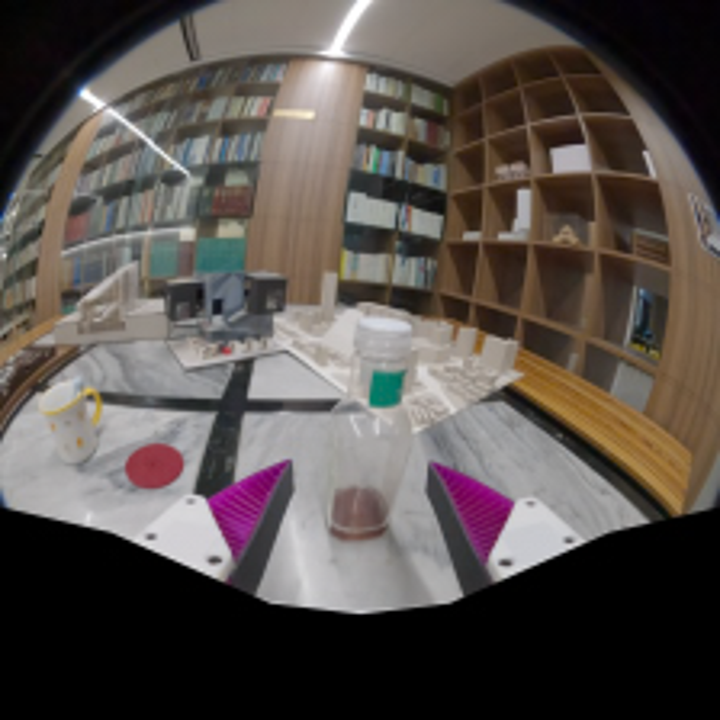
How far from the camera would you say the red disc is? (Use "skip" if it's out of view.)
0.26 metres
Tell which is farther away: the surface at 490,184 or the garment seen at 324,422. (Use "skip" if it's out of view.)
skip
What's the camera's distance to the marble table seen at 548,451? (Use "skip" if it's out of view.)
0.39 metres
